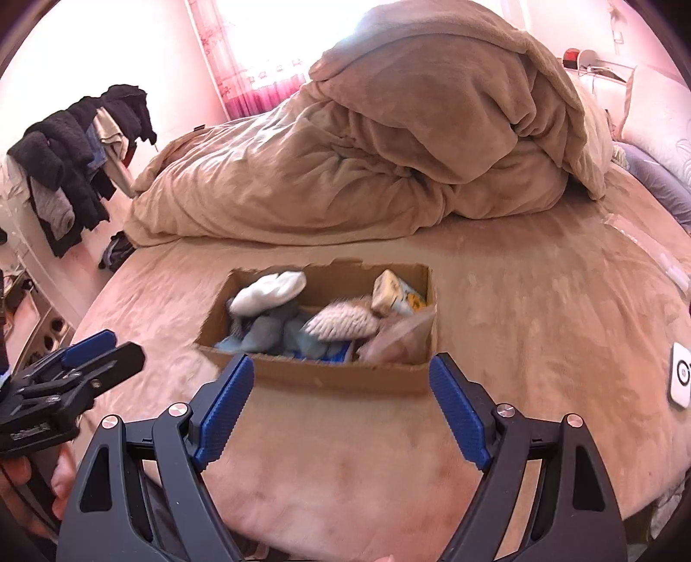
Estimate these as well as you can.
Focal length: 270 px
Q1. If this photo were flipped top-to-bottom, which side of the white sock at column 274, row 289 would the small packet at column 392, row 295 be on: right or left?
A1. Right

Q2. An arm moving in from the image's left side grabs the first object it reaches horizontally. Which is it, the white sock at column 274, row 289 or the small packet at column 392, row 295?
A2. The white sock

